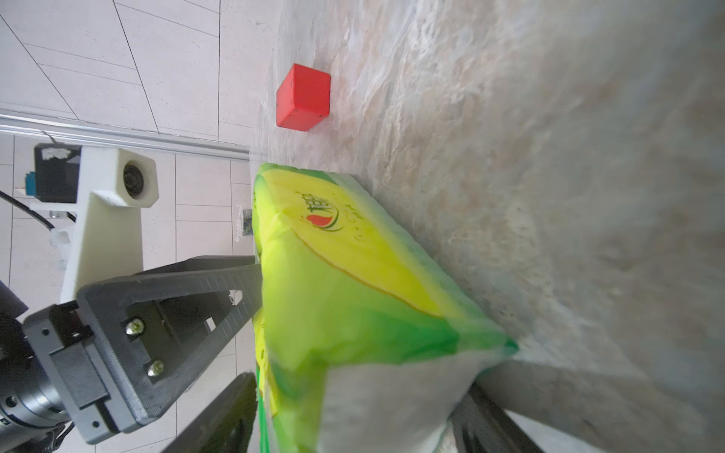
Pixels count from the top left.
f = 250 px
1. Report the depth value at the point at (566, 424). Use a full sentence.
Relative to the camera, the point at (566, 424) sits at a depth of 0.068 meters.
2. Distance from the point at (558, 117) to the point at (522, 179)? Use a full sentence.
Measured in 3D, the distance from the point at (522, 179) to the point at (558, 117) is 0.017 meters.
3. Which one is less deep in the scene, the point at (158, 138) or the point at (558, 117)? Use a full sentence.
Looking at the point at (158, 138) and the point at (558, 117), what sits nearer the lens is the point at (558, 117).
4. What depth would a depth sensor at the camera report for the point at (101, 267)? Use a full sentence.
From the lens, the point at (101, 267) is about 0.149 meters away.
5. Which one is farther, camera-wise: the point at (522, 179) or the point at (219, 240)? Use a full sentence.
Comparing how far the point at (522, 179) and the point at (219, 240) are from the camera, the farther is the point at (219, 240).
